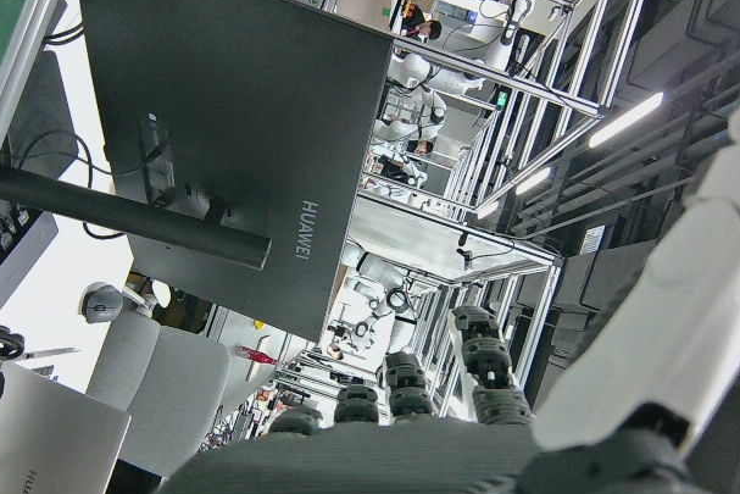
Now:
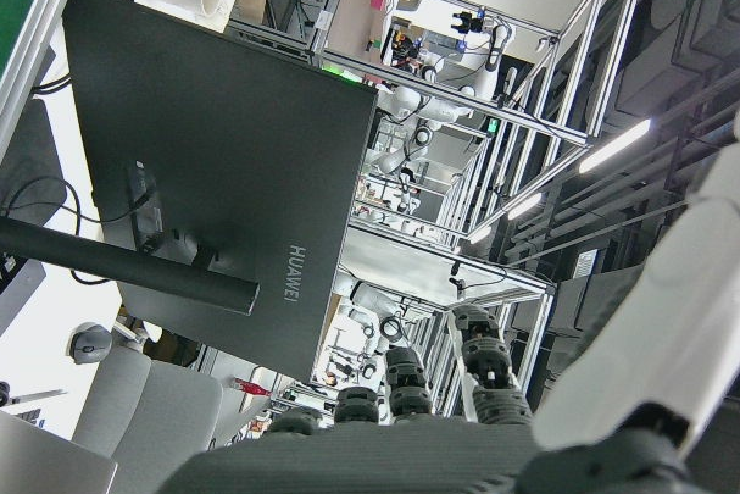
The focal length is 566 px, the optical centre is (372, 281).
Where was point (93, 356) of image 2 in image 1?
[104, 316]
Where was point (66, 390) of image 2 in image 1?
[78, 349]
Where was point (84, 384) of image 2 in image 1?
[96, 344]
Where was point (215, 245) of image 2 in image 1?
[226, 200]
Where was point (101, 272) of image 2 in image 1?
[114, 225]
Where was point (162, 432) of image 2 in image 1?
[171, 396]
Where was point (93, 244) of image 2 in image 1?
[105, 197]
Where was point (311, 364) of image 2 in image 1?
[321, 323]
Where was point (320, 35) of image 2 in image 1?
[329, 0]
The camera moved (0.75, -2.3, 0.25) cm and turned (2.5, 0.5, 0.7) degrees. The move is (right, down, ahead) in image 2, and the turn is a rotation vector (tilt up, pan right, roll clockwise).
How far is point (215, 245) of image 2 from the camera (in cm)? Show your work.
In image 1: (226, 200)
Lens distortion: small
Corrected for the turn = (226, 200) rotated by (-2.5, -0.5, -0.7) degrees = (221, 227)
Shift in y = 227 - 245 = -18 px
Pixels from centre = 227 - 281 = -54 px
Depth = (focal length * move down - pixels from centre * move ahead) / shift = (566 * (-2.3) - (-54) * 0.25) / (-18) = (-1301.8 - (-13.5)) / (-18) = -1288.3 / (-18) = 71.6 cm
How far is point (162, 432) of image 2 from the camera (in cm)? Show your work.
In image 1: (171, 396)
Lens distortion: small
Corrected for the turn = (171, 396) rotated by (-2.5, -0.5, -0.7) degrees = (165, 425)
Shift in y = 425 - 432 = -7 px, too small to triangulate
Depth by eye: about 175.4 cm
